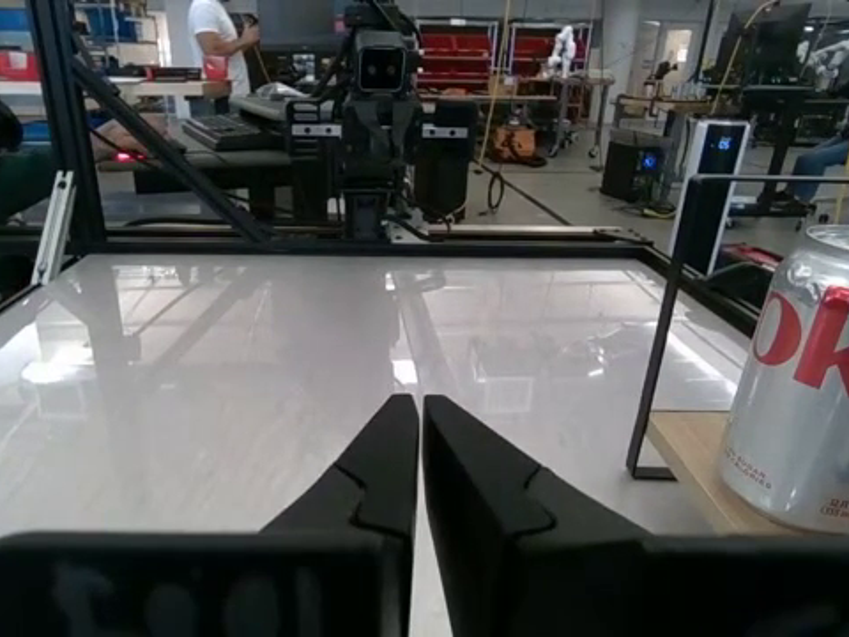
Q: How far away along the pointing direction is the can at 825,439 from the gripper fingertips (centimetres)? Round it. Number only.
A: 10
